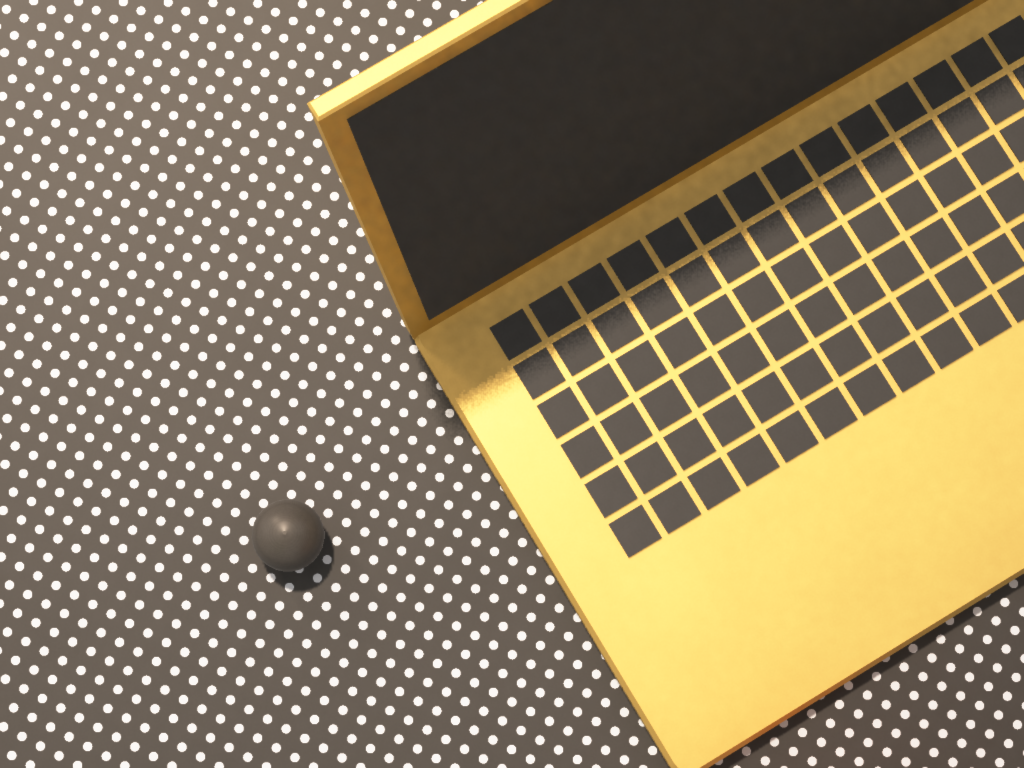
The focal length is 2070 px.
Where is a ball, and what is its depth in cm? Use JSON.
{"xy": [288, 535], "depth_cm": 82.8}
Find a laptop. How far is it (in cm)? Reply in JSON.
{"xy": [720, 318], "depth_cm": 85.9}
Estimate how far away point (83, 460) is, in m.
0.861
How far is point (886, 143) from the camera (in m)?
0.872
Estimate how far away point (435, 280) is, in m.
0.821
